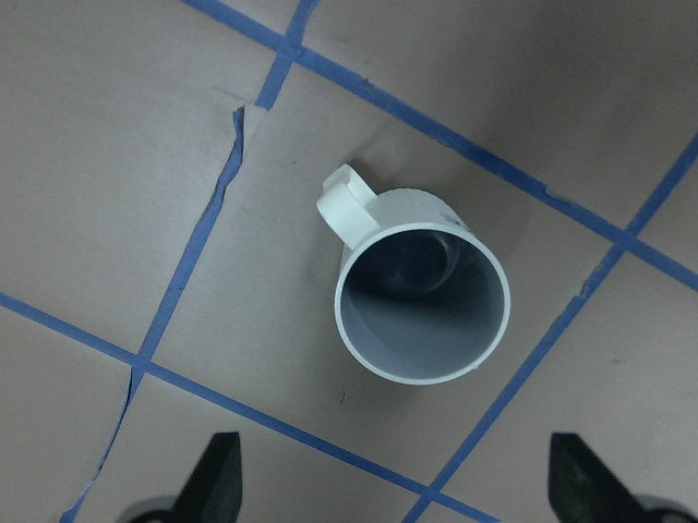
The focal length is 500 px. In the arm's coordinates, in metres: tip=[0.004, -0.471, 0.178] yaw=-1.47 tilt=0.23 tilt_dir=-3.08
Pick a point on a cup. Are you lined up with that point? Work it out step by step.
Cup: at (422, 300)
Where the gripper would land: (372, 261)
Error right in the image ≈ 0.033 m
Error up in the image ≈ -0.028 m
Image right, in the arm's axes = (cos(yaw), sin(yaw)) = (cos(-1.47), sin(-1.47)) = (0.101, -0.995)
Image up, in the arm's axes = (-sin(yaw), cos(yaw)) = (0.995, 0.101)
Move = error right × image right + error up × image up = 0.033 × (0.101, -0.995) + (-0.028) × (0.995, 0.101) = (-0.025, -0.036) m
Goal = tip + move = (0.004, -0.471) + (-0.025, -0.036) = (-0.021, -0.507) m
Length of the move = √((-0.025)² + (-0.036)²) = 0.044 m
Lined up (within 0.02 m)? 0.044 ≥ 0.02, so no
